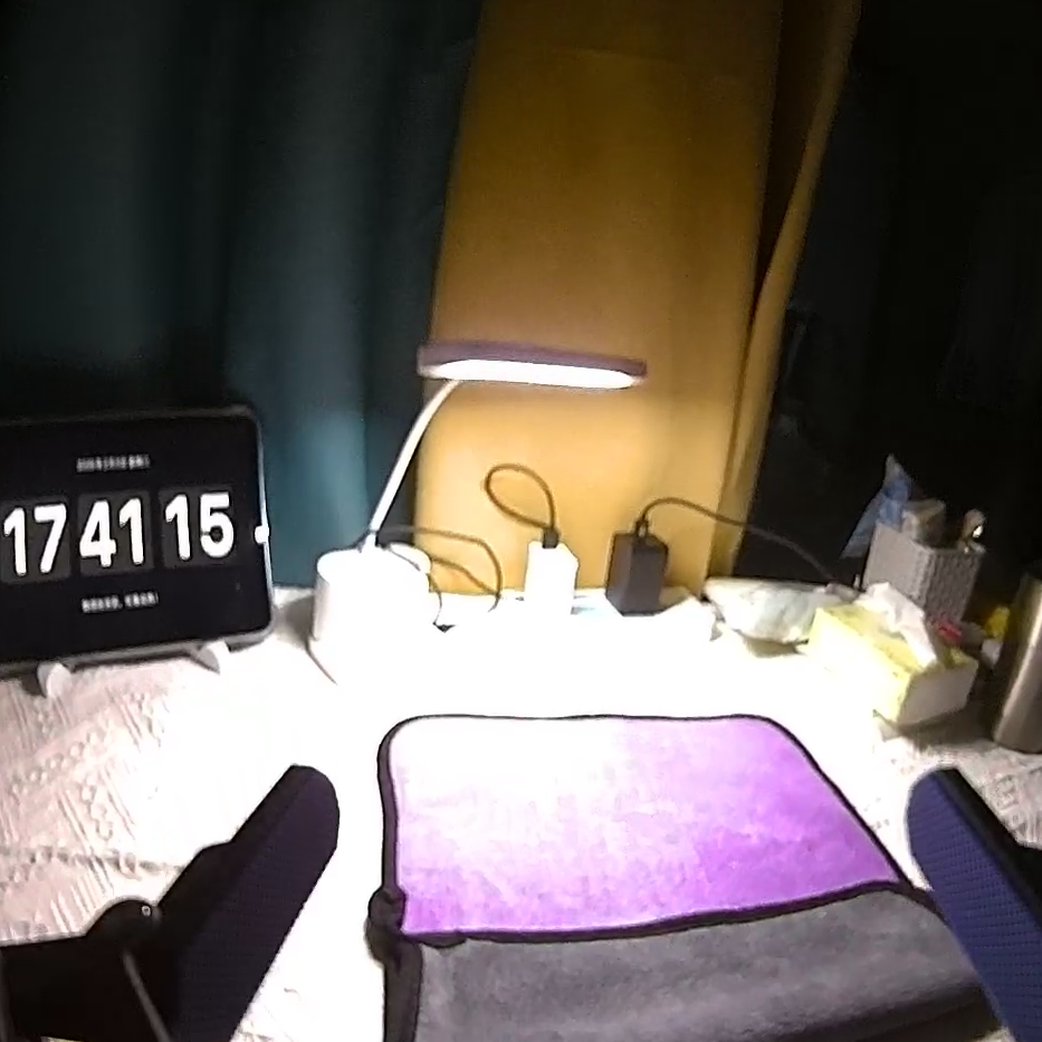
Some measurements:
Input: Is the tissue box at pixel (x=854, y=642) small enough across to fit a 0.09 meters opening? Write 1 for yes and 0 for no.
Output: 1
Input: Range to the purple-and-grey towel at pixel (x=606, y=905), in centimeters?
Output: 32.7
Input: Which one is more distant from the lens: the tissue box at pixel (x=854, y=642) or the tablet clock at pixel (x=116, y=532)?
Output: tissue box
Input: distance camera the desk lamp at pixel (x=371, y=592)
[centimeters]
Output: 48.5
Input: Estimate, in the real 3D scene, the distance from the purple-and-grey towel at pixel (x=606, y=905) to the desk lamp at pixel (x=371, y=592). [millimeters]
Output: 286
